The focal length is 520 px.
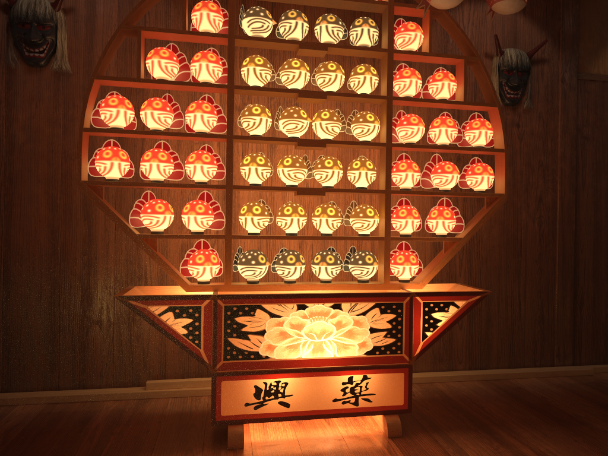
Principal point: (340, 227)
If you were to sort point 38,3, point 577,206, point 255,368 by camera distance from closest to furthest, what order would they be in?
point 255,368 < point 38,3 < point 577,206

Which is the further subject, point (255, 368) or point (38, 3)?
point (38, 3)

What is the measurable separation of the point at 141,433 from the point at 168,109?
1406mm

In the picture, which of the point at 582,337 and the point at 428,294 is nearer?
the point at 428,294

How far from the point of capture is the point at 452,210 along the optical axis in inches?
103

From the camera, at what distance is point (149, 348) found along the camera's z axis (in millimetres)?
2837

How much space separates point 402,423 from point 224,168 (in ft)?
4.71

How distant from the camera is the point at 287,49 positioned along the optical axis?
2437mm

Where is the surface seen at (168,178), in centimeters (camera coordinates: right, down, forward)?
(-78, -22, 236)

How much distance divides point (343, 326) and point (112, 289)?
4.36 ft

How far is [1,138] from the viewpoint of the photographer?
267 centimetres

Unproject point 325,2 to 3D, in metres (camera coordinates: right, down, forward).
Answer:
(-0.07, -1.05, 2.44)

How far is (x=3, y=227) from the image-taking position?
2681mm

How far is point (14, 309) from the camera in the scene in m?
2.69

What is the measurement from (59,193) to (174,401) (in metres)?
1.23

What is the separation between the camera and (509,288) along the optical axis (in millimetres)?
3292

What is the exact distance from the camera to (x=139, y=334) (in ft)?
9.27

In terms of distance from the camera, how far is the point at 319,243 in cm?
303

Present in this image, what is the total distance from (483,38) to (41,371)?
3141mm

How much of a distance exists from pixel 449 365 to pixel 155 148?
2106 millimetres

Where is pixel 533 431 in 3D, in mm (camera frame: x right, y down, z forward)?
(870, 918, 2369)

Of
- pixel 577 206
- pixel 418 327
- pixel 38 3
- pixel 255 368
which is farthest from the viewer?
pixel 577 206
